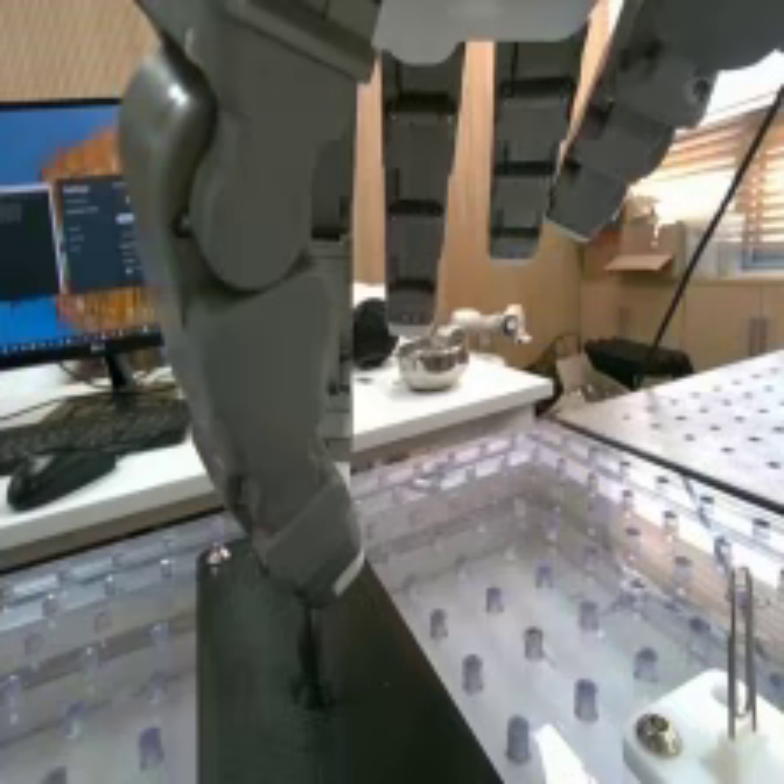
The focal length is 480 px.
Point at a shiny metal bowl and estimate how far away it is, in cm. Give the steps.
Position in the image: (432, 362)
Edge pixels: (401, 373), (467, 351)
Size in pixels = √((467 - 401)² + (373 - 351)²) = 70 px
Physical size ≈ 11.0 cm
Distance = focal length · physical size / size in pixels = 480 · 11.0 / 70 = 75.4 cm
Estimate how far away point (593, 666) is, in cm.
15.6
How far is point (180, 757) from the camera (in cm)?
14.3
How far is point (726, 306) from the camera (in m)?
2.48
